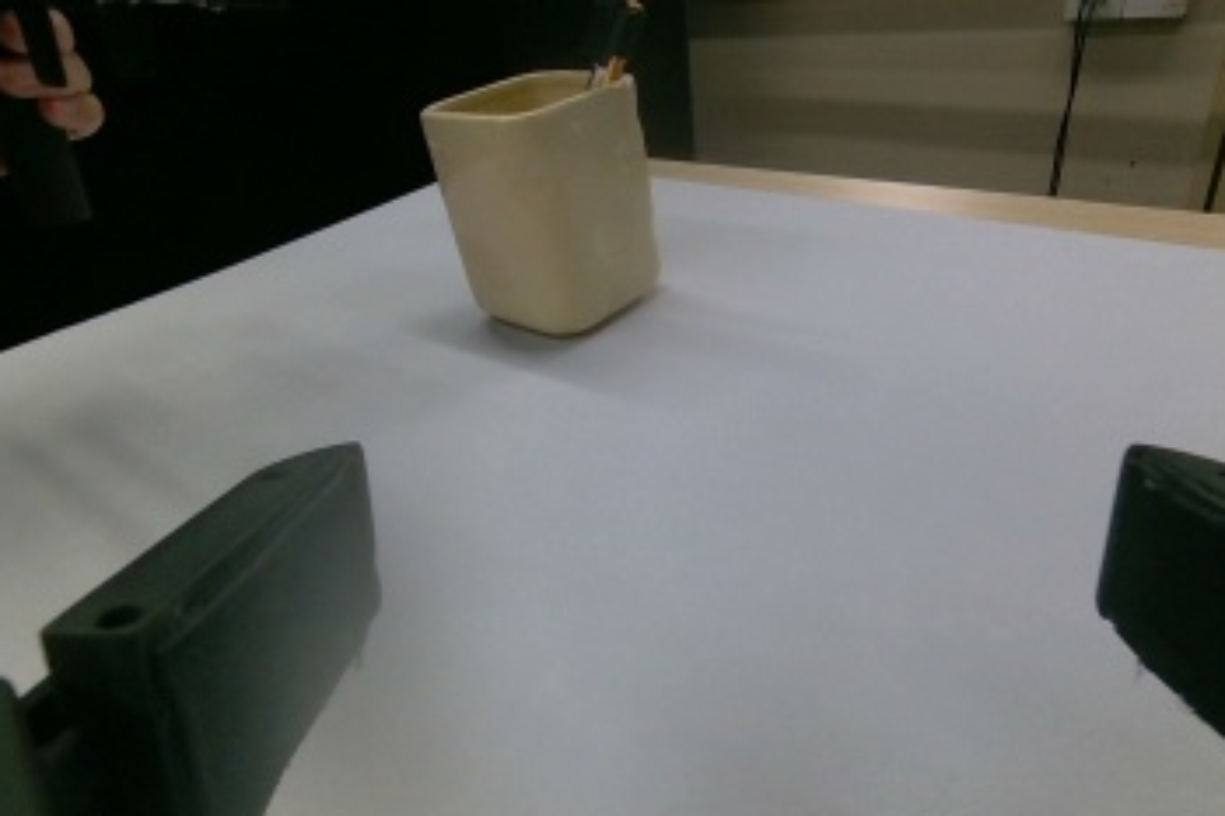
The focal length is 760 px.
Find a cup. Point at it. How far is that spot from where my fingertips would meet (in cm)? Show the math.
Where the fingertips would meet: pixel (727, 478), depth ≈ 11.2 cm
Cup: pixel (537, 134), depth ≈ 32.2 cm
Forward = object depth - fingertip depth = 32.2 - 11.2 = 21.0 cm
Right of the fingertips ≈ -6.4 cm
Down from the fingertips ≈ -13.0 cm
Total distance = √(forward² + right² + down²) = √(21.0² + (-6.4)² + (-13.0)²) = 25.5 cm
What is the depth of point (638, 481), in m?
0.28
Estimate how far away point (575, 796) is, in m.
0.19
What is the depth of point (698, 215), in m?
0.50
